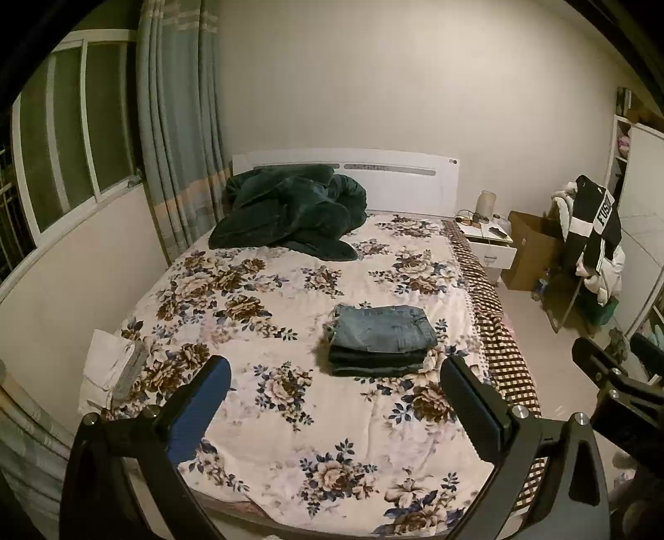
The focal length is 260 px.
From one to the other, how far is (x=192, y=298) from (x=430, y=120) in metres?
1.991

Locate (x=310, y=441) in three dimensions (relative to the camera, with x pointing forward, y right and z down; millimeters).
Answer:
(620, -51, 476)

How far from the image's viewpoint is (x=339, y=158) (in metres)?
1.834

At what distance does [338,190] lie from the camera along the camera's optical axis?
1648 mm

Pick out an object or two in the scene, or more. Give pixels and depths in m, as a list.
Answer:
- cardboard box (531,249): 1.527 m
- flowered bed sheet (265,316): 1.008 m
- dark green blanket (290,212): 1.351 m
- nightstand (487,240): 1.628 m

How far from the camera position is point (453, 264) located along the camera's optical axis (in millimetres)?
1312

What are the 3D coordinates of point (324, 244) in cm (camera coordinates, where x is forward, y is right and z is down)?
(138.1, -2.2, -17.5)

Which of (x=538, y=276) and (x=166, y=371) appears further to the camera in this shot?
(x=538, y=276)

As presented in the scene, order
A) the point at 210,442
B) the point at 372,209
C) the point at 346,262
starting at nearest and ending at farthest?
1. the point at 210,442
2. the point at 346,262
3. the point at 372,209

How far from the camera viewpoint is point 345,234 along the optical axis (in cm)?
155.4

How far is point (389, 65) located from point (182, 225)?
1.998m

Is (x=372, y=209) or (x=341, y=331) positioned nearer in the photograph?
(x=341, y=331)

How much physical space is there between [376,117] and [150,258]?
76.99 inches

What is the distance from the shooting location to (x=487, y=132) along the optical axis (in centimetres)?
149.7

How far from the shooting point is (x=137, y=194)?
4.053 feet

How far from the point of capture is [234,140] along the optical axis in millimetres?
1866

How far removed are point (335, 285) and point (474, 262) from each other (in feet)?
2.801

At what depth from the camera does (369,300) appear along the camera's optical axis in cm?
110.1
